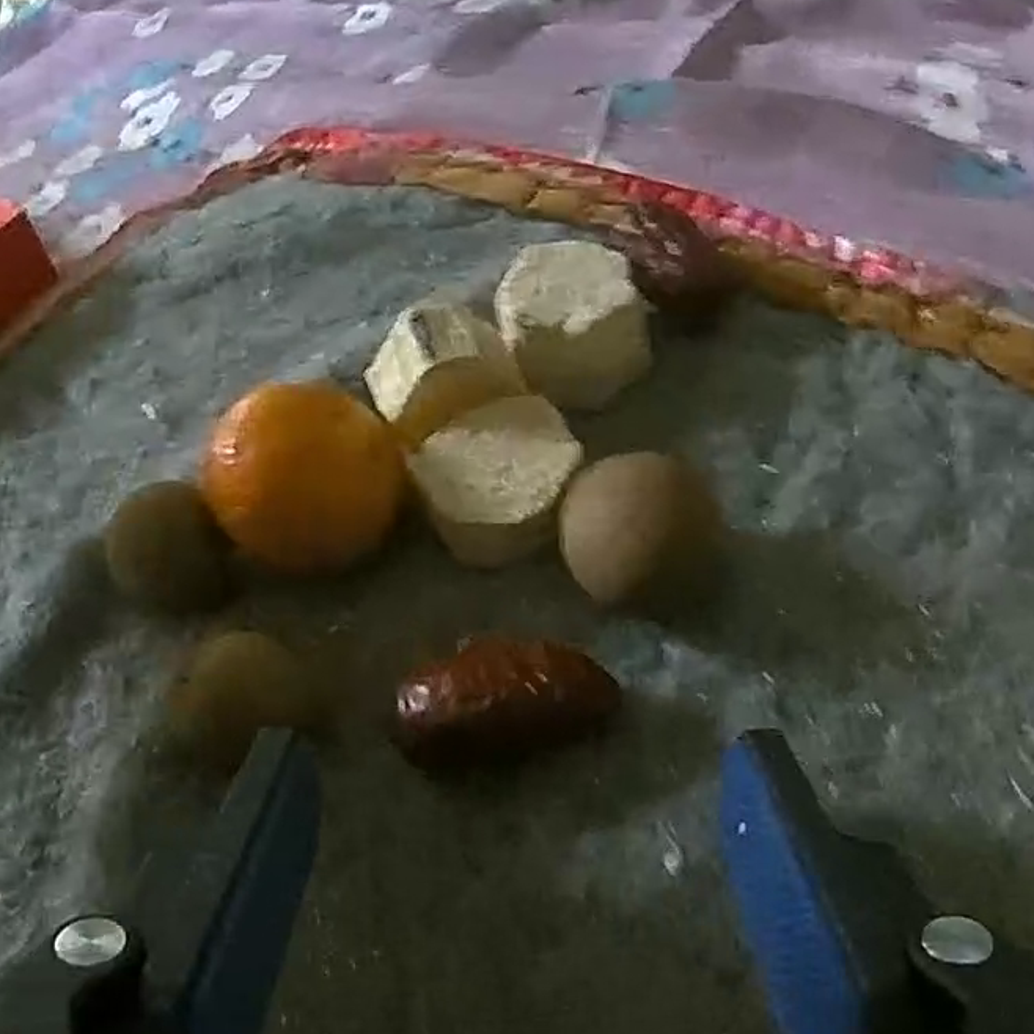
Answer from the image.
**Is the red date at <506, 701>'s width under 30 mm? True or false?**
true

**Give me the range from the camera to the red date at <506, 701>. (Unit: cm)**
13.2 cm

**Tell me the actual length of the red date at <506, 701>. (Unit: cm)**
3.1 cm

